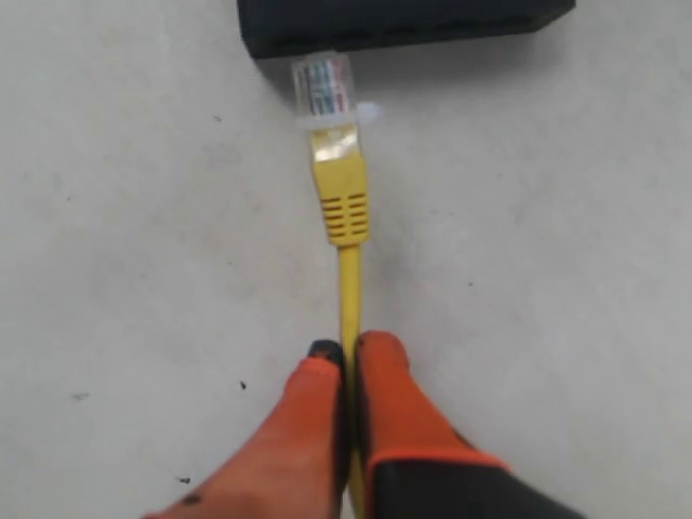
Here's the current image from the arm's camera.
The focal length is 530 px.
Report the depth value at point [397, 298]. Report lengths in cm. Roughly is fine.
16 cm

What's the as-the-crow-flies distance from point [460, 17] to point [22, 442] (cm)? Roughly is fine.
17 cm

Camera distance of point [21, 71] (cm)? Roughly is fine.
15 cm

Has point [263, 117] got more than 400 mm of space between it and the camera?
no

